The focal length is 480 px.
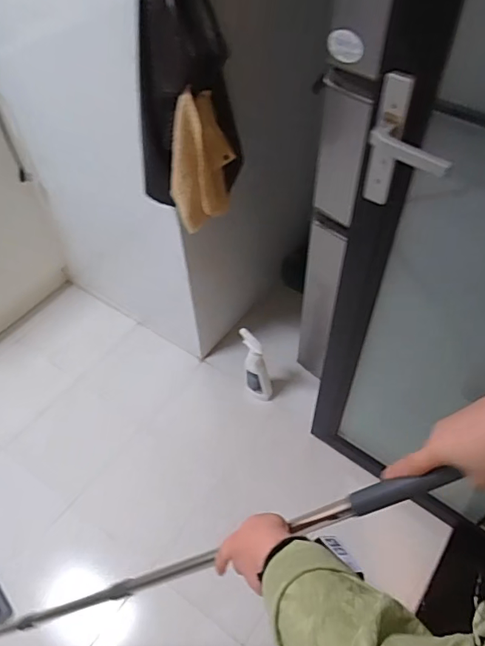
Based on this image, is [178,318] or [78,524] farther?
[178,318]

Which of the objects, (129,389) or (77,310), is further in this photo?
(77,310)

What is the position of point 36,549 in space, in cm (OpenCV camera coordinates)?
(-56.1, 61.9, 126.7)

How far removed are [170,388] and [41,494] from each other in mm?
486

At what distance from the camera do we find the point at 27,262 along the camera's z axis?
1.714 metres

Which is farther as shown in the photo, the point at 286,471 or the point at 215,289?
the point at 215,289

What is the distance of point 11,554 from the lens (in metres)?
1.257

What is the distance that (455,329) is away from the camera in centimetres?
126.2

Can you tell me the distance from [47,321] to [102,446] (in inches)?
23.85

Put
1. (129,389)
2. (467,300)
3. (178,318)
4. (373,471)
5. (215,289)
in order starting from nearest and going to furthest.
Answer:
(467,300) < (373,471) < (129,389) < (215,289) < (178,318)

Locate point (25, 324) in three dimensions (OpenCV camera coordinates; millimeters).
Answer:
(-804, 12, 1801)

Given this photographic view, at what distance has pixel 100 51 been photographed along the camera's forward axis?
1.345m

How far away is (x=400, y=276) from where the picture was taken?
1.195m

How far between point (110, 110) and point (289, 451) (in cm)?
116.1

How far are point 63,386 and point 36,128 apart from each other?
77.5 centimetres

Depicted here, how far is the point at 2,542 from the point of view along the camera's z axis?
50.23 inches

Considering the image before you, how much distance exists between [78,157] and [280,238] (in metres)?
0.693

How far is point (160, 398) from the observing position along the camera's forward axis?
5.005 ft

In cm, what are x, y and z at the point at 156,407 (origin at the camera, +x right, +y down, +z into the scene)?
(-27.1, 27.3, 150.6)

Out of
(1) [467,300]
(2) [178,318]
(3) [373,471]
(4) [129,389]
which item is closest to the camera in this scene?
(1) [467,300]

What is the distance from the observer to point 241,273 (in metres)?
1.702

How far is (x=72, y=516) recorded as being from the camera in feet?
4.332

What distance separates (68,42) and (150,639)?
5.078ft
